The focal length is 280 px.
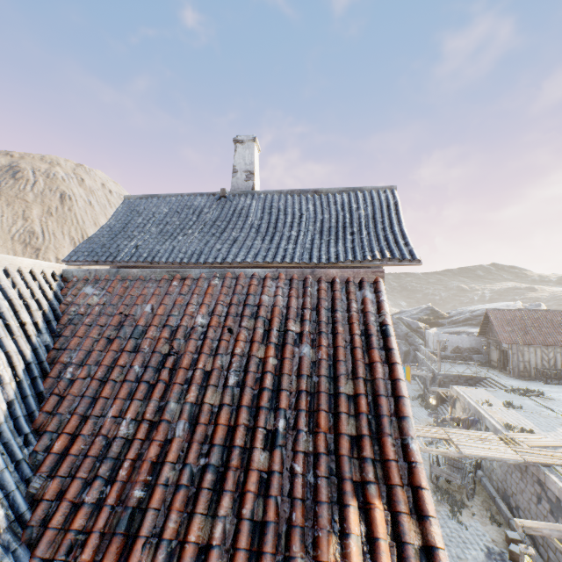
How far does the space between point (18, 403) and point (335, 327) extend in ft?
12.4

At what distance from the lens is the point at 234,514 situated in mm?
2469

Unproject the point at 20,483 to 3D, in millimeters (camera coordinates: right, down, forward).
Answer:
(-2514, 1954, 2713)

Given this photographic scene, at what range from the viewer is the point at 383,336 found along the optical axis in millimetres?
3615

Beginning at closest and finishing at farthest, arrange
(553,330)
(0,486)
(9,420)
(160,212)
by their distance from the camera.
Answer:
(0,486), (9,420), (160,212), (553,330)

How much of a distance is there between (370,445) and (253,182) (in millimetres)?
9725

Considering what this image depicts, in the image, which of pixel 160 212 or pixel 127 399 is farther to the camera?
pixel 160 212

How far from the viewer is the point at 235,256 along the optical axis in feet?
25.7

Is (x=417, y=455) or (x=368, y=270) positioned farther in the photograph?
(x=368, y=270)

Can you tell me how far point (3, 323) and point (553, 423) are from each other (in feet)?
72.5

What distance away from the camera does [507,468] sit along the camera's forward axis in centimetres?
1298

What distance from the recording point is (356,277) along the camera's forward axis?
4.35 m

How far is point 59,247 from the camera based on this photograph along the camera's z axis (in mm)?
54969

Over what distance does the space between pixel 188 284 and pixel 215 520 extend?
306 cm

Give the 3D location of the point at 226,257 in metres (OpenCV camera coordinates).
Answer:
(-1.52, -0.65, 7.79)

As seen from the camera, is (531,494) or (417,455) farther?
(531,494)

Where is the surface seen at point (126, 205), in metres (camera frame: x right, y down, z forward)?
(-5.88, -2.88, 10.66)

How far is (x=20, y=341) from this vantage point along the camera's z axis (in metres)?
3.58

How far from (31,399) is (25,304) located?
4.77 feet

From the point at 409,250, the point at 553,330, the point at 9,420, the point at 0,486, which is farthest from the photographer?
the point at 553,330

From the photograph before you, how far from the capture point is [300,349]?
3551mm

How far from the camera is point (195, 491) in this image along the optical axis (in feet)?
8.59

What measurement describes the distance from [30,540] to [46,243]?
6762 centimetres
